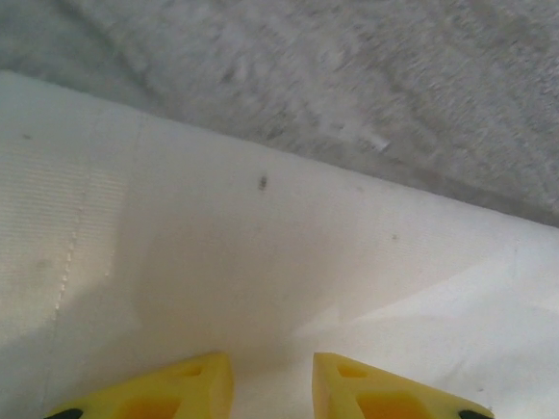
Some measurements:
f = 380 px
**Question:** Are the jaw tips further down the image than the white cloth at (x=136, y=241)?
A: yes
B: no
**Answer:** A

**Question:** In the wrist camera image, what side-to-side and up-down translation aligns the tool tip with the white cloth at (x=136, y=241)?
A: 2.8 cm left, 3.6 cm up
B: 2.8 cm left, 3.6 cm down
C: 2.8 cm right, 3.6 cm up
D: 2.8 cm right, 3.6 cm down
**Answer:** A

